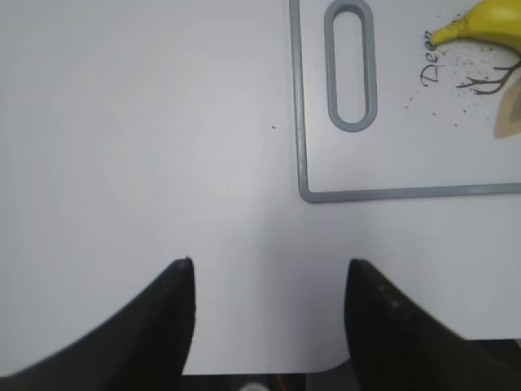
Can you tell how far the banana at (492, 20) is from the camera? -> 30.1 cm
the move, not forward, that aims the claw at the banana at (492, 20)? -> 16.9 cm right, then 8.1 cm up
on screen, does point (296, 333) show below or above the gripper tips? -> below
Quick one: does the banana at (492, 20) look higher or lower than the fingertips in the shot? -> higher
